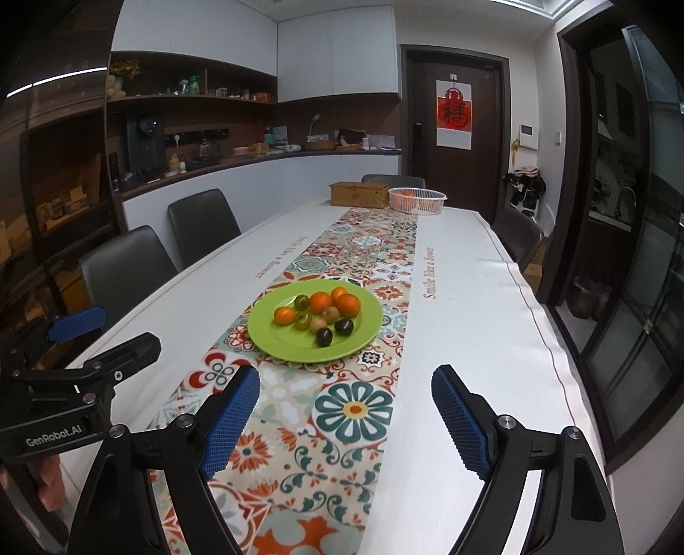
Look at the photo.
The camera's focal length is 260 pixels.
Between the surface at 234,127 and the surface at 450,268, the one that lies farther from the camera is the surface at 234,127.
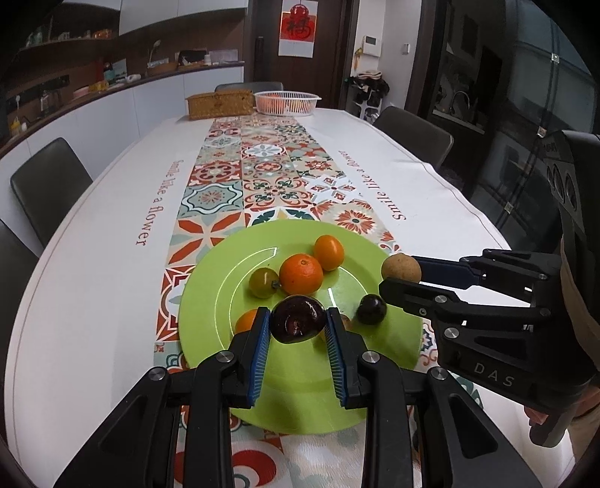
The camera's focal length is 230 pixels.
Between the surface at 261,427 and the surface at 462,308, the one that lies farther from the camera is the surface at 261,427.
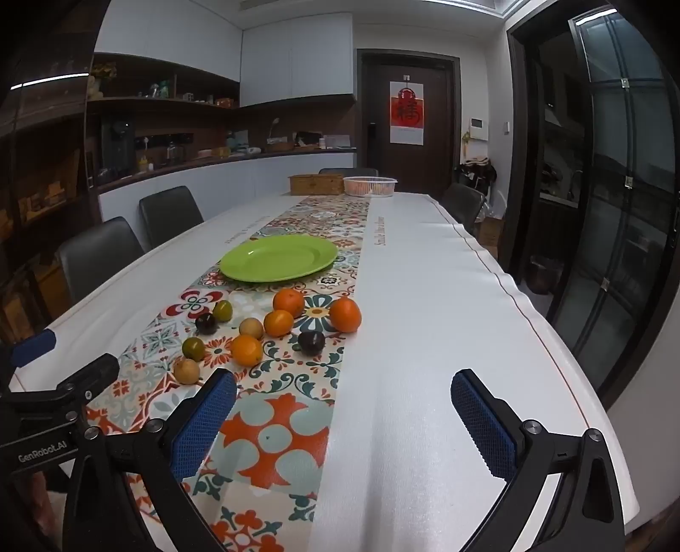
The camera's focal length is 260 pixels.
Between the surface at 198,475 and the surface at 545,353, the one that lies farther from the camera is the surface at 545,353.
